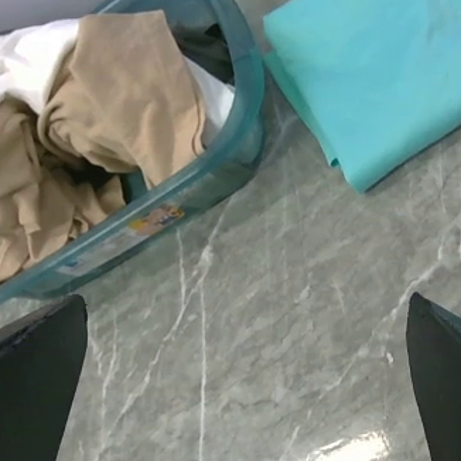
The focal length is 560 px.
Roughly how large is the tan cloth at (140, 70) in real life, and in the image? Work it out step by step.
Actual size ~ 15.0 cm
Edge pixels: (109, 170), (159, 11)
Apparent size = sqrt((159 - 109)**2 + (170 - 11)**2) = 167 px
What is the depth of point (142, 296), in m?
0.51
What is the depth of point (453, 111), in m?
0.40
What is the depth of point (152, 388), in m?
0.47
